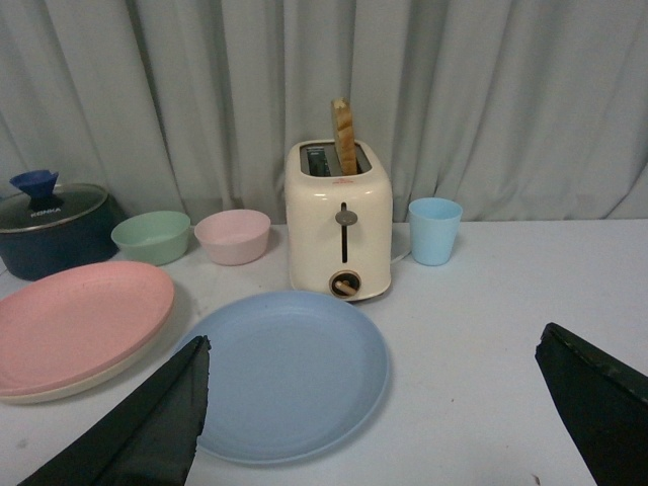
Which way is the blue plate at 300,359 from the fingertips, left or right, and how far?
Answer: 1.4in left
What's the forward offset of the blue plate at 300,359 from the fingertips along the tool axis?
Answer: 9.6in
